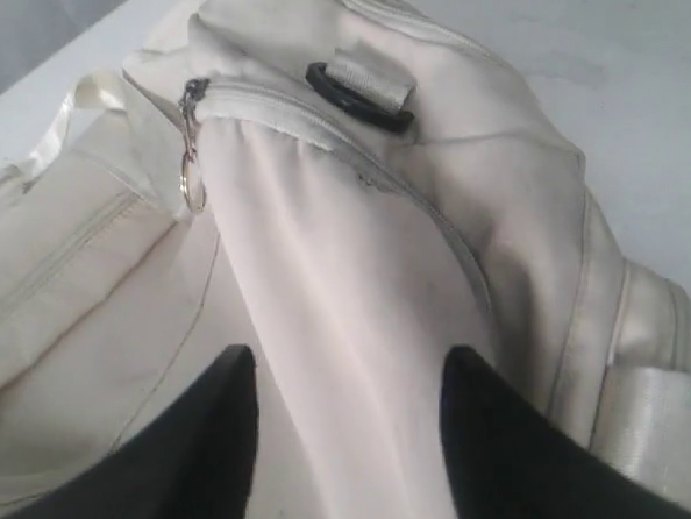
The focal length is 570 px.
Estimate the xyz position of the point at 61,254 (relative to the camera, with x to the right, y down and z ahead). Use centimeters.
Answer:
(-15.5, -0.3, 31.5)

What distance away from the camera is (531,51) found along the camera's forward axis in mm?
406

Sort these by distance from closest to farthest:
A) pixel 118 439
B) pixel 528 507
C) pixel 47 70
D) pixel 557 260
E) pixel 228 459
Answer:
1. pixel 528 507
2. pixel 228 459
3. pixel 557 260
4. pixel 118 439
5. pixel 47 70

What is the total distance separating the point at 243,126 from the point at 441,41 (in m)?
0.091

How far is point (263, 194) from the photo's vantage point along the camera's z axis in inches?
8.12

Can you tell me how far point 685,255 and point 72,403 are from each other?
1.045ft

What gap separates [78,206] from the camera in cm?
32.8

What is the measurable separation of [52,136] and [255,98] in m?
0.232

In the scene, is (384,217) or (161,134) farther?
(161,134)

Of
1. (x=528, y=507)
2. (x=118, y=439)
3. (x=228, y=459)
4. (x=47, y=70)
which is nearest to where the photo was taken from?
(x=528, y=507)

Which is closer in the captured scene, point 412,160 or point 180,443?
point 180,443

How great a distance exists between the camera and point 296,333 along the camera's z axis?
0.190 metres

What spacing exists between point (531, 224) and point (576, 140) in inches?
7.55

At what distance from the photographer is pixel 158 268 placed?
1.062ft

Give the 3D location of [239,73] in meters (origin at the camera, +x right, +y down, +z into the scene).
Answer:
(-0.043, -0.076, 0.233)

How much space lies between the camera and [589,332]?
0.176 meters

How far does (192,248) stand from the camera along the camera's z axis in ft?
1.065

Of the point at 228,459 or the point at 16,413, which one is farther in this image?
the point at 16,413

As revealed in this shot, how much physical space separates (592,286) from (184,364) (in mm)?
192

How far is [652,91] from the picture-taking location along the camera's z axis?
1.215 feet

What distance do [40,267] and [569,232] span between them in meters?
0.267

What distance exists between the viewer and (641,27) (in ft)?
1.338

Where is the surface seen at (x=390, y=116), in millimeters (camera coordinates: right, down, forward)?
(18, -56, 226)
